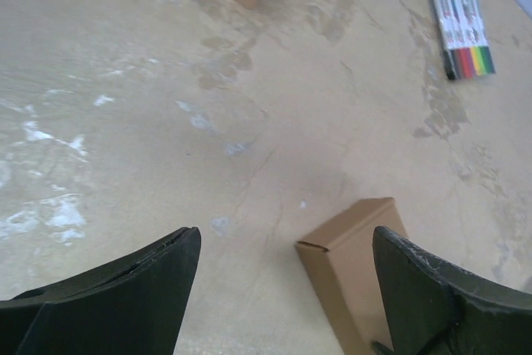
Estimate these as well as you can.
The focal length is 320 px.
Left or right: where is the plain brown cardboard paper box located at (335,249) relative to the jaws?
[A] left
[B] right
B
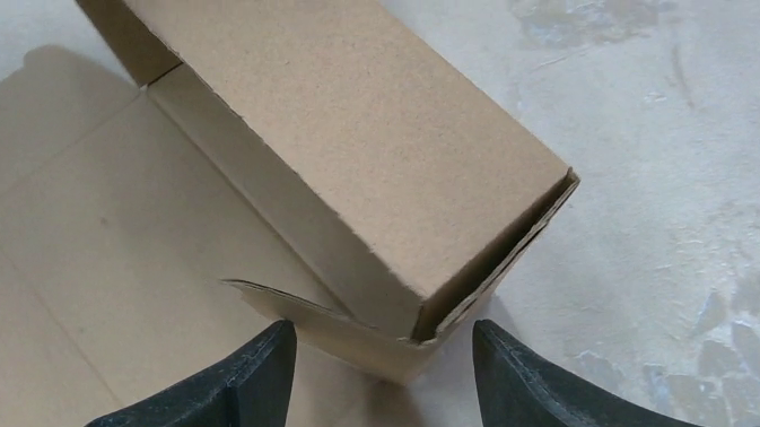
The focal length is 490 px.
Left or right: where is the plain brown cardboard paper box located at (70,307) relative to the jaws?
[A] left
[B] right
A
